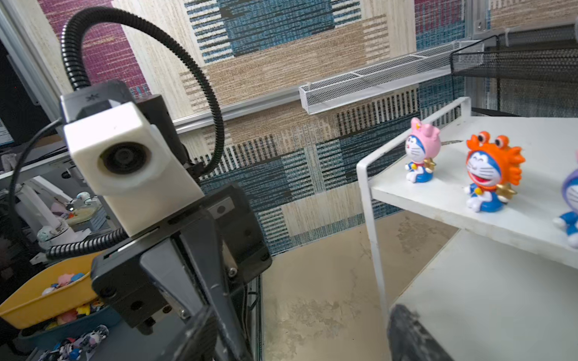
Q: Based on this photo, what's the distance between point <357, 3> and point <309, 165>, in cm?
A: 39.8 cm
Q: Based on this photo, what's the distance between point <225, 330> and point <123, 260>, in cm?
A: 7.8 cm
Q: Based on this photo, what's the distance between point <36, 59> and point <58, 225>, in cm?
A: 84.1 cm
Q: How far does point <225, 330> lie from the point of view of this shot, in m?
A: 0.119 m
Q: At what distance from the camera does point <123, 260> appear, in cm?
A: 15.4 cm
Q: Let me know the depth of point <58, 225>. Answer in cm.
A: 115.2 cm
